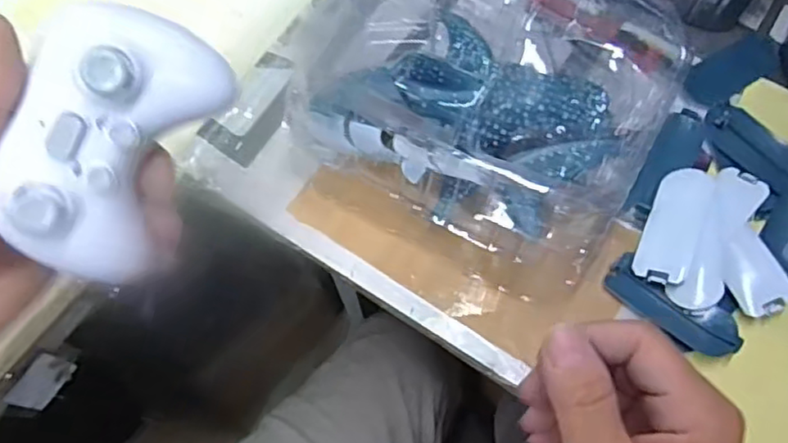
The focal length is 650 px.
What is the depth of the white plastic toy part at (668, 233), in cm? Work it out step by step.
Edges: (696, 168), (655, 280)
Actual size ~ 7.5 cm
Size in the image = sqrt((696 - 655)**2 + (280 - 168)**2) = 119 px
Distance = focal length * actual size / size in the image = 650 * 7.5 / 119 = 41.0 cm
